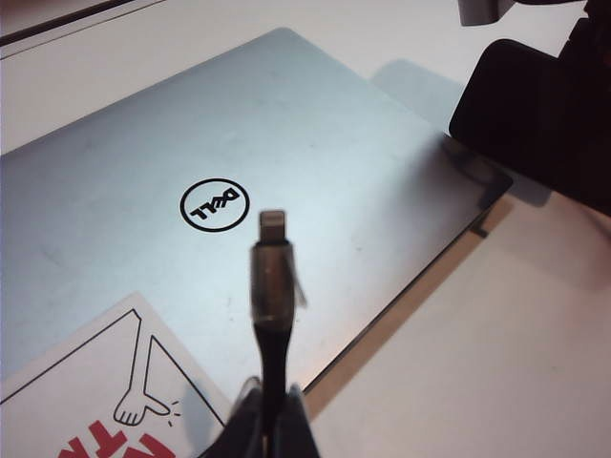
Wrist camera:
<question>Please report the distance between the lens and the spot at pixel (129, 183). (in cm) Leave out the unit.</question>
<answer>26.1</answer>
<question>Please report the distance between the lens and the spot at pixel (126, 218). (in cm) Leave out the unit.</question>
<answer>24.6</answer>
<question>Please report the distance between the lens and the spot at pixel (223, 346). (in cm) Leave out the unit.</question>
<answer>21.0</answer>
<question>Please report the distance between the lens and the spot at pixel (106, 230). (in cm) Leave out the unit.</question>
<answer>24.1</answer>
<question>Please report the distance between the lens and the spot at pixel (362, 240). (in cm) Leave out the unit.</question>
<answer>25.2</answer>
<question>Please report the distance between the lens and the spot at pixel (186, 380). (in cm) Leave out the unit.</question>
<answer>19.9</answer>
